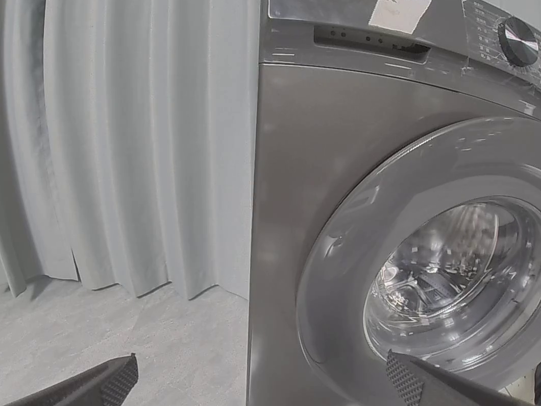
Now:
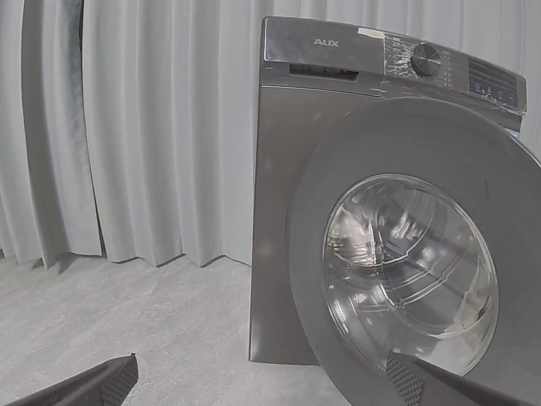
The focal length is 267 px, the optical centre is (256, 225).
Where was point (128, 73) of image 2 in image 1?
[97, 65]
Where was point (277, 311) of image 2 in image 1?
[283, 388]
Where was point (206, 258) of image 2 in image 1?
[195, 290]
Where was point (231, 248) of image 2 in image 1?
[225, 276]
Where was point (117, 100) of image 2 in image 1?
[86, 98]
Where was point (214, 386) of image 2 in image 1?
out of view
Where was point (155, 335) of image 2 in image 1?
[132, 390]
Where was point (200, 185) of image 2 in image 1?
[187, 202]
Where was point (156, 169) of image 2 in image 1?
[134, 182]
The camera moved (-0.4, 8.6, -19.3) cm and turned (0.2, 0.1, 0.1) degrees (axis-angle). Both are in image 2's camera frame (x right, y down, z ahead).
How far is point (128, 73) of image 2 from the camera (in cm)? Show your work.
Same point in image 1: (97, 65)
Lens distortion: too large to triangulate
Depth by eye ≈ 83.3 cm
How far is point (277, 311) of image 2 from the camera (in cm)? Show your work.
Same point in image 1: (283, 388)
Lens distortion: too large to triangulate
Depth by eye ≈ 61.9 cm
